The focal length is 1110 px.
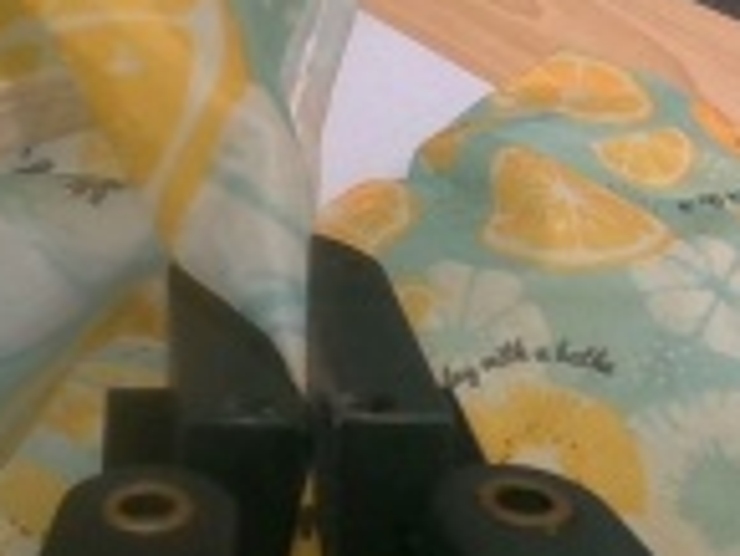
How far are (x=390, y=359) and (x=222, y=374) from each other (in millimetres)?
13

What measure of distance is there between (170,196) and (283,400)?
2.6cm

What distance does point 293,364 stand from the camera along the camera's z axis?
88mm

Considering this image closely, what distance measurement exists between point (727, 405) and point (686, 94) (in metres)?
0.140

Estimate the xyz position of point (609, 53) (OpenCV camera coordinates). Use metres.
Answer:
(0.082, -0.080, 0.415)

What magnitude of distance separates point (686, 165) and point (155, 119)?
255mm

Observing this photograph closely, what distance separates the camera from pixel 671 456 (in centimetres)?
25.0

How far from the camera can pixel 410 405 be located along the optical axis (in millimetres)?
80

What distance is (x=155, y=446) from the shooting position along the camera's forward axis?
83 mm

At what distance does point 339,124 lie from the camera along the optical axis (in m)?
0.371

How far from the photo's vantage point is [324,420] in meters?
0.080

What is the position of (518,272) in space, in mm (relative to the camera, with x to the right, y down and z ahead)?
(34, -1, 276)

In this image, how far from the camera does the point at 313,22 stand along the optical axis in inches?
4.79

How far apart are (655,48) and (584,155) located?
4.69 inches

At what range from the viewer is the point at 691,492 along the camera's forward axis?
245 millimetres

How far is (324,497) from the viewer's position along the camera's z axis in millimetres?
80

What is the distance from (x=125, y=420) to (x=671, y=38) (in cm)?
37.0

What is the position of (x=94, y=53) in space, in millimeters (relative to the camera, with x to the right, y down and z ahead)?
(-28, -23, 111)
